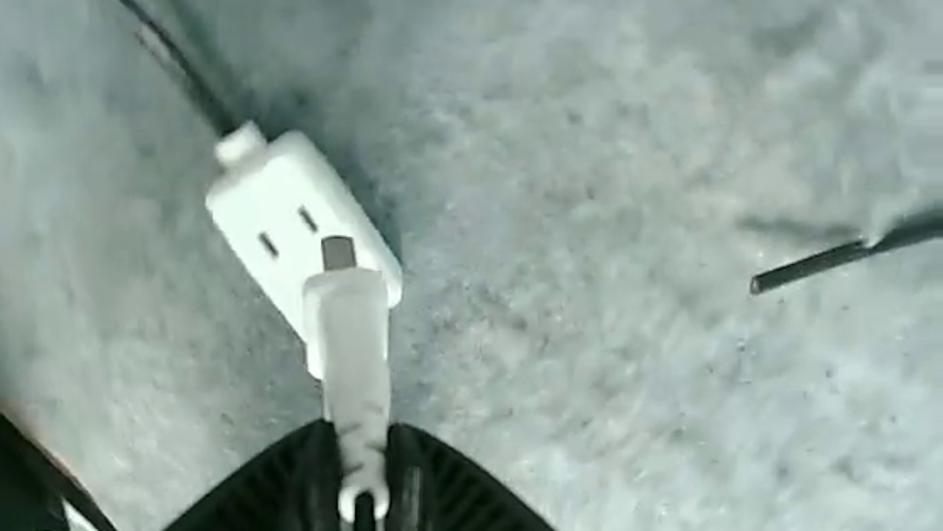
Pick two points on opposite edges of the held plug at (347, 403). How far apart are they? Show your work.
True span ≈ 5.2 cm
Edge pixels: (345, 237), (350, 521)
Apparent span = √((350 − 345)² + (521 − 237)²) = 284 px
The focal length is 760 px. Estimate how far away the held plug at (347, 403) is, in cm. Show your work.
Depth = focal length × true span / apparent span = 760 × 5.2 / 284 = 13.9 cm
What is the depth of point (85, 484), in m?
0.23
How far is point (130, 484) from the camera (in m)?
0.23
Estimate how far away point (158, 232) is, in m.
0.20
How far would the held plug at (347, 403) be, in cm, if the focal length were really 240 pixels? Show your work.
Depth = focal length × true span / apparent span = 240 × 5.2 / 284 = 4.4 cm
